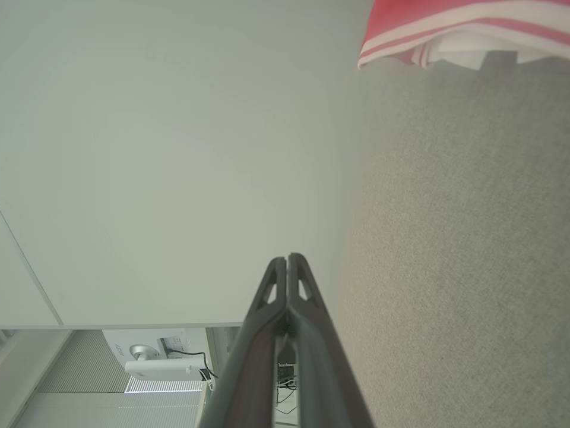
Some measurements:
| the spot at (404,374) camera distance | 26.6 cm |
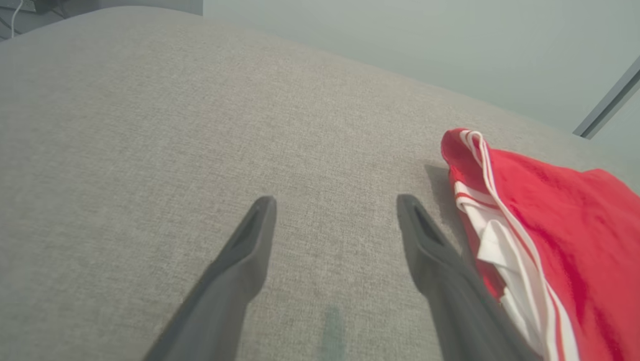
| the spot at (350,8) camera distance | 59.2 cm |
